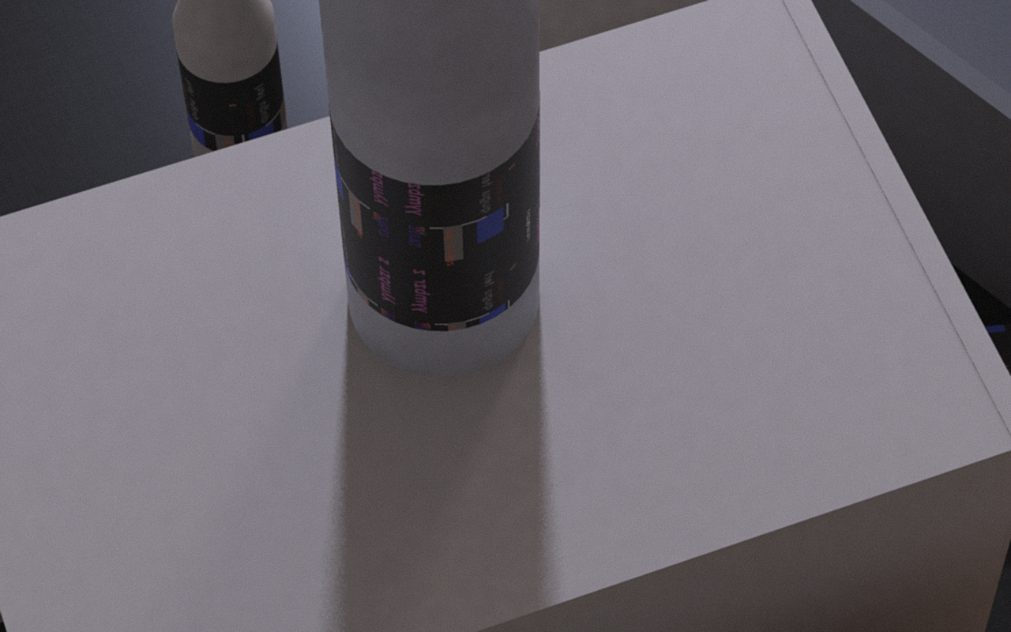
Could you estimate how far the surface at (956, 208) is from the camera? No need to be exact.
The camera is 1.9 m from the surface at (956, 208).
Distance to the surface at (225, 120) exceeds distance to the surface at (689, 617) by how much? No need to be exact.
Depth difference is 0.5 m.
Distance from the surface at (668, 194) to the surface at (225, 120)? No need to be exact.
It comes to 0.5 m.
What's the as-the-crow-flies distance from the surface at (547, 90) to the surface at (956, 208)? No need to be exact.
Around 0.4 m.
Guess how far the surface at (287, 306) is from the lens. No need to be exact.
The camera is 1.4 m from the surface at (287, 306).
